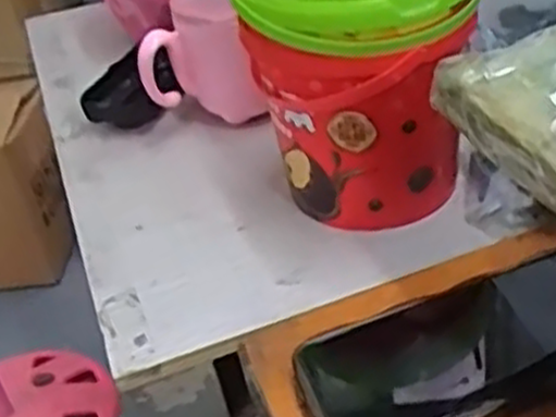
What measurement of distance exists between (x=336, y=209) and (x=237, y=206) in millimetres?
78

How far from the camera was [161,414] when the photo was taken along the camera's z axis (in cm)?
135.7

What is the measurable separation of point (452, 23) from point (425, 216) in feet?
0.42

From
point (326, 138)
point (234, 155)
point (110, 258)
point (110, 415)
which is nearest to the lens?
point (326, 138)

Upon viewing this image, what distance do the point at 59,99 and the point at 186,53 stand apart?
139mm

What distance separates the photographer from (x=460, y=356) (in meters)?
0.56

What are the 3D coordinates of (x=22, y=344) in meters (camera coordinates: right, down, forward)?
(-0.492, 0.264, 1.764)

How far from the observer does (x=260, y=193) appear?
21.75 inches

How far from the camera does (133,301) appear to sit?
481 millimetres

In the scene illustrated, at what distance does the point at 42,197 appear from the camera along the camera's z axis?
64.96 inches

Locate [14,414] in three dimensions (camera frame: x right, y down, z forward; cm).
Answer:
(-39.0, 30.8, 136.5)

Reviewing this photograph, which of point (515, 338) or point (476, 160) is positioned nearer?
point (476, 160)

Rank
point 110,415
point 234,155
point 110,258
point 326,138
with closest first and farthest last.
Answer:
point 326,138 → point 110,258 → point 234,155 → point 110,415

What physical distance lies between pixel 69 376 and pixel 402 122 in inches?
43.29

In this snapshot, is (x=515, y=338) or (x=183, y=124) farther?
(x=183, y=124)

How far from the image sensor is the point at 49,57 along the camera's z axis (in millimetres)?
730

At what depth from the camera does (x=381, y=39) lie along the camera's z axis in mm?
412

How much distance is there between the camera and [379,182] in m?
0.48

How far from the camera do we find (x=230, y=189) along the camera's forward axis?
56.0 centimetres

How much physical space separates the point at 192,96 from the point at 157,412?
0.84m

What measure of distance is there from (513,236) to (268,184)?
16.5cm

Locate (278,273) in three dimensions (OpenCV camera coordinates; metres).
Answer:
(0.001, 0.036, 0.482)
